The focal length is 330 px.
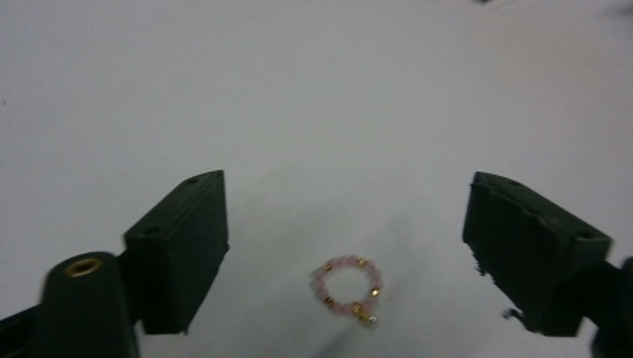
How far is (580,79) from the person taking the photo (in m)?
0.258

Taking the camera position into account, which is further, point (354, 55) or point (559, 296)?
point (354, 55)

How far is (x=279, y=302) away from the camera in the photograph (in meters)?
0.128

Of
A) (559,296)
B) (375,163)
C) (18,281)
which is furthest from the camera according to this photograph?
(375,163)

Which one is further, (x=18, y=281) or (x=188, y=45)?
(x=188, y=45)

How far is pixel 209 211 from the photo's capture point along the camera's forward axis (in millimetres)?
86

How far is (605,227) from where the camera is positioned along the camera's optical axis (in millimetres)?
170

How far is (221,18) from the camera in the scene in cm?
25.3

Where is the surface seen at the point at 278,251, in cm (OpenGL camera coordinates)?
(-1.7, -3.1, -14.1)

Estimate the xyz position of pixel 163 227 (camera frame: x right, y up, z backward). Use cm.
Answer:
(-3.2, -1.0, -6.8)

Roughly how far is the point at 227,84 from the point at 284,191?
0.294 feet

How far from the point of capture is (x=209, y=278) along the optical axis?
0.279ft

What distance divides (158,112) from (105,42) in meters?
0.083

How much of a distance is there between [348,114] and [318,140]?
0.103ft

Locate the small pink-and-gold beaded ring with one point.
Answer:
(348, 290)

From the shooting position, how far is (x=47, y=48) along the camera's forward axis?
0.677ft

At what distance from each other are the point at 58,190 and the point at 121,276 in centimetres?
11.7

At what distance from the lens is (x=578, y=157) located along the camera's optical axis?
0.201 m
